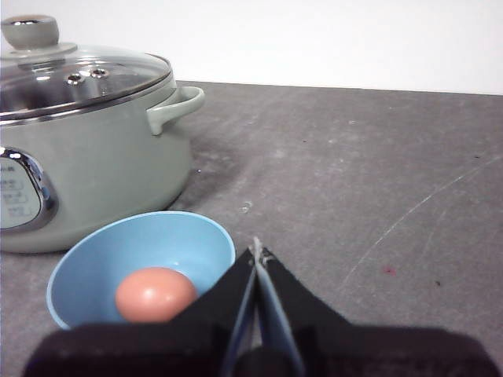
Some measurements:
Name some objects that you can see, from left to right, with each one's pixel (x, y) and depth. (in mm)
blue bowl: [82, 287], 247 mm
brown egg: [155, 294], 238 mm

